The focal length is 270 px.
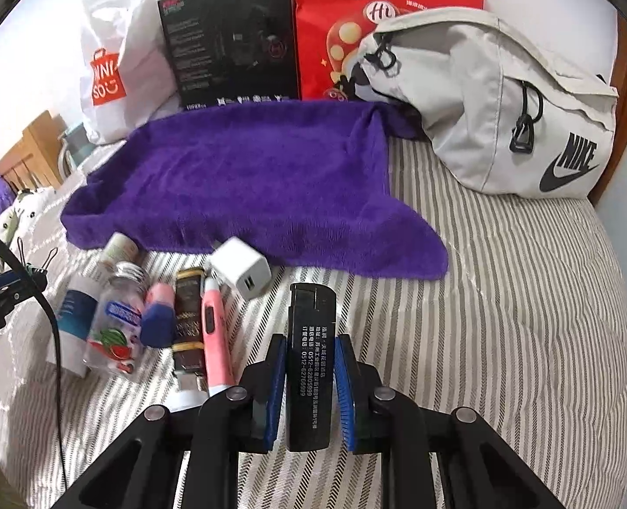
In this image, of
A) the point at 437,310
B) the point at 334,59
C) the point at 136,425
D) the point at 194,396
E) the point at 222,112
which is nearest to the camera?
the point at 136,425

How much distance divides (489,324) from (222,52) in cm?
44.7

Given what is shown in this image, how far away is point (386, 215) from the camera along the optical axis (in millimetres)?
157

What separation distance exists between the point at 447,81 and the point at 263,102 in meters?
0.214

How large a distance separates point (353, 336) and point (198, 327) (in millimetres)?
94

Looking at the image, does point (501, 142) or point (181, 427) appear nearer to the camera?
point (181, 427)

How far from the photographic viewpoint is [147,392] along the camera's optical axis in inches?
5.16

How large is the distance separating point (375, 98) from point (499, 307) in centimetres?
28.3

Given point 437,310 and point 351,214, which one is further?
point 351,214

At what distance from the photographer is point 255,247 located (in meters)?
0.178

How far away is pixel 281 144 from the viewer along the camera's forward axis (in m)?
0.282

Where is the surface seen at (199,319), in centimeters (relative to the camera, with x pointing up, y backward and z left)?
(-4.0, -15.4, 7.1)

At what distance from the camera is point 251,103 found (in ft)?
0.968

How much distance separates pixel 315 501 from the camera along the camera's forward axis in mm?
94

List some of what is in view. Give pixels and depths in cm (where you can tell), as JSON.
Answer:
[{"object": "black lighter", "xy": [311, 361], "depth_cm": 10.7}, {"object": "clear candy bottle", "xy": [118, 321]}, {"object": "white charger cube", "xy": [242, 266], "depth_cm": 15.7}, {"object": "cable", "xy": [54, 325]}, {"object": "pink-and-blue tube", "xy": [158, 314], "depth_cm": 13.8}, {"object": "dark gold-trimmed tube", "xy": [186, 321], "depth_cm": 15.3}]

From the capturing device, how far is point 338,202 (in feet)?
0.707

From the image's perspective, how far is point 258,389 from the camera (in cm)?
7.3

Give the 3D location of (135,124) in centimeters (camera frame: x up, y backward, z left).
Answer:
(23.3, -35.5, 30.6)
